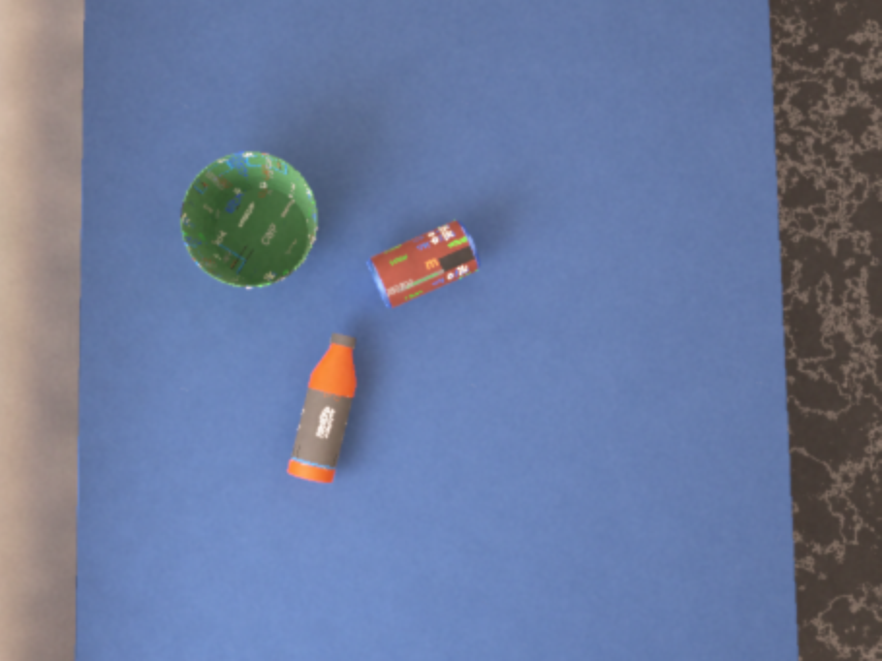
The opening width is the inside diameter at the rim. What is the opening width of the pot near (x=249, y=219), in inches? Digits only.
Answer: 5.9
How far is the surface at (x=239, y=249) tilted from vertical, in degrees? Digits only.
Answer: 90
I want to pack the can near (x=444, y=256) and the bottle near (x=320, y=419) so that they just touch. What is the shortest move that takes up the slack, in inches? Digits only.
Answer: 2.1
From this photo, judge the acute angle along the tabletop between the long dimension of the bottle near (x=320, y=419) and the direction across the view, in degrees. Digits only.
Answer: 77
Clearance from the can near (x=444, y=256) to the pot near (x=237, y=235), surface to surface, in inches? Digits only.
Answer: 2.8
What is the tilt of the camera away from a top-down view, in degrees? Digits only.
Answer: 4
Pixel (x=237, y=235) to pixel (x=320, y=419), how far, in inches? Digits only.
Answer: 9.9
